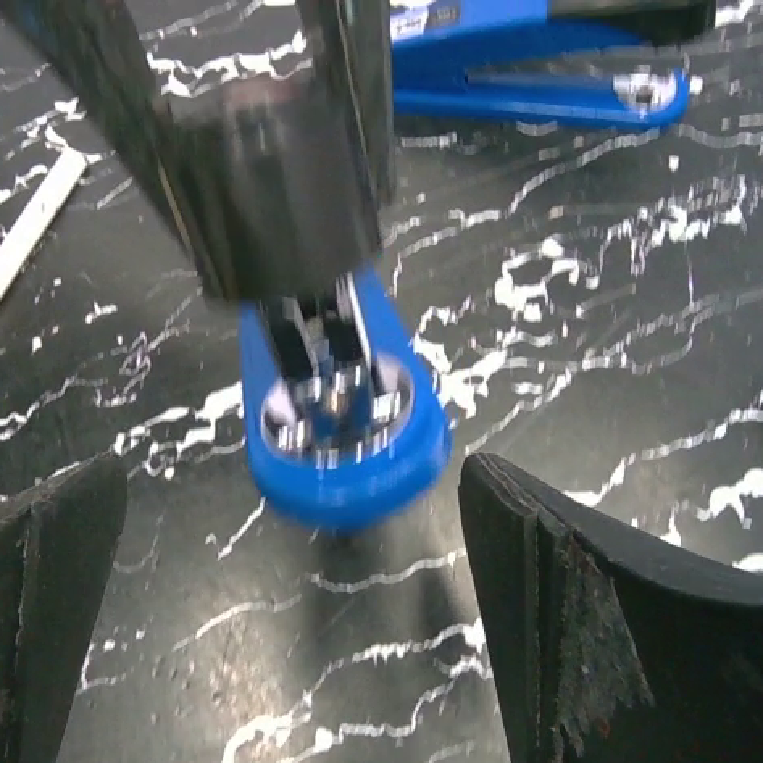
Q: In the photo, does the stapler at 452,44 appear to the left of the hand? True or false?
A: false
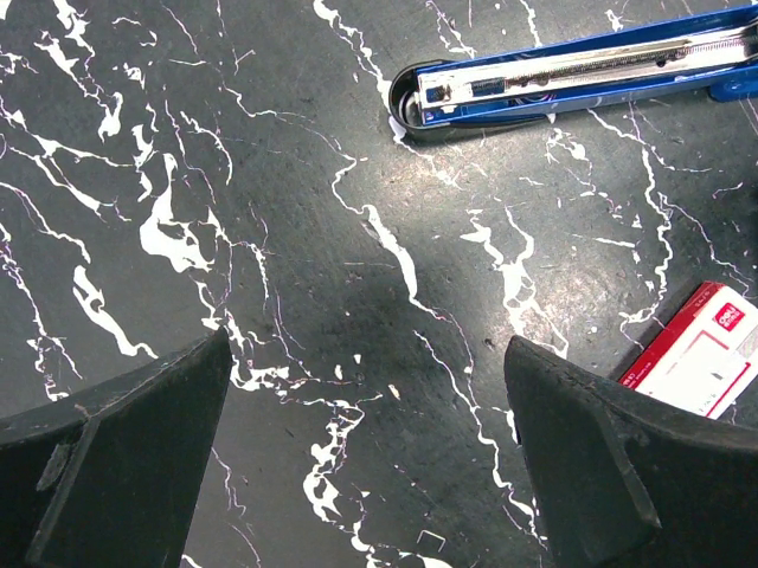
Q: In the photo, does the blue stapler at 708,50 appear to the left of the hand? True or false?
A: false
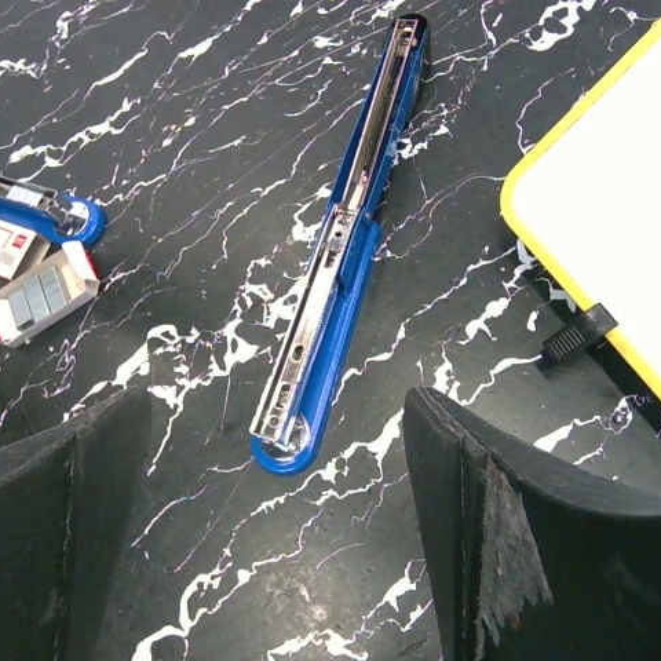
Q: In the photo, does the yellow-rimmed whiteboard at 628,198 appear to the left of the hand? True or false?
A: false
